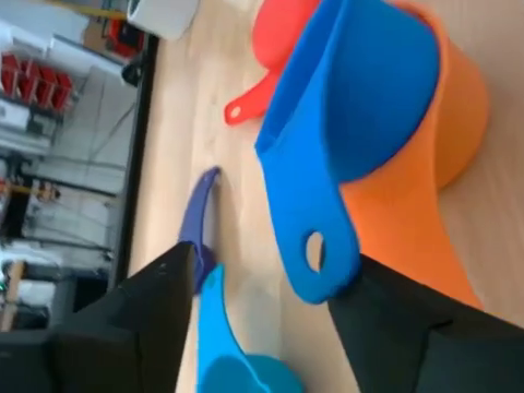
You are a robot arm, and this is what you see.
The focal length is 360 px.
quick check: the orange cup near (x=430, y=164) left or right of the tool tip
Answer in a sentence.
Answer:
With the gripper as reference, the orange cup near (x=430, y=164) sits to the right.
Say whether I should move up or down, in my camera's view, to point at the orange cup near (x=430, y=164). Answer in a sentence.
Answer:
In this camera frame, the fingers aim at the orange cup near (x=430, y=164) once they move up.
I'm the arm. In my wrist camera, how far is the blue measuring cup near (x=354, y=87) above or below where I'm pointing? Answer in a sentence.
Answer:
Looking through the wrist camera, the vertical separation between the gripper's forward line and the blue measuring cup near (x=354, y=87) is 5.0 centimeters up.
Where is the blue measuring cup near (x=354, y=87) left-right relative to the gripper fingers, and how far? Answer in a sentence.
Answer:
The sideways correction needed to align the end effector with the blue measuring cup near (x=354, y=87) is 3.5 centimeters right.
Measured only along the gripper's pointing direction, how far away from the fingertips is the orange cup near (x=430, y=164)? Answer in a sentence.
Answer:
In the pointing direction, the distance still to close between the jaws and the orange cup near (x=430, y=164) is 2.5 centimeters.
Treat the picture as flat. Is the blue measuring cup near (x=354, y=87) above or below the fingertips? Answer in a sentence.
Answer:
In the picture, the blue measuring cup near (x=354, y=87) is above the fingertips.
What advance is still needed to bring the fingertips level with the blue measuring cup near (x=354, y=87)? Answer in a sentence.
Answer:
The gripper's remaining advance to be level with the blue measuring cup near (x=354, y=87) is 3.5 centimeters.
